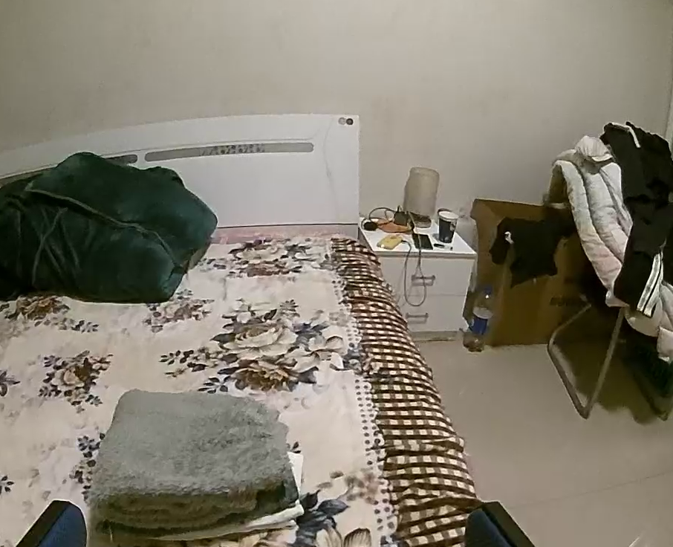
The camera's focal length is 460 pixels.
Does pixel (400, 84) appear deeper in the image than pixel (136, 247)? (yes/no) yes
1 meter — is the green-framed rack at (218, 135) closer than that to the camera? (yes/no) I can't see the green-framed rack here.
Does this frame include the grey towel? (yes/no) yes
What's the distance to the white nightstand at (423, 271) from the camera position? 1.91 meters from the camera.
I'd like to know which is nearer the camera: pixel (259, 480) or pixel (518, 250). Pixel (259, 480), I think.
